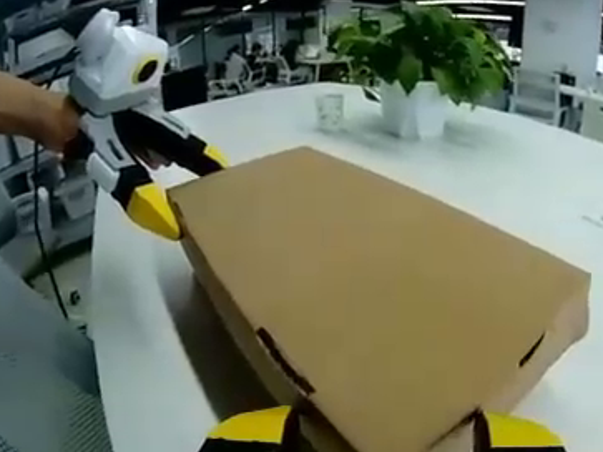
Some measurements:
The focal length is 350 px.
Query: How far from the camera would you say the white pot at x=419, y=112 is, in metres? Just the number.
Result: 0.66
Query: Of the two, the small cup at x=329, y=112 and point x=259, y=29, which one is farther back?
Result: point x=259, y=29
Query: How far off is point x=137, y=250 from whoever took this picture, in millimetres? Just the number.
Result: 405
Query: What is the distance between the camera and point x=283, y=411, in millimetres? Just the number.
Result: 100
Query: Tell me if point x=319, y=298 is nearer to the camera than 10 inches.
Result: yep
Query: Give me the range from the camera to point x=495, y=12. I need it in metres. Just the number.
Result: 4.51
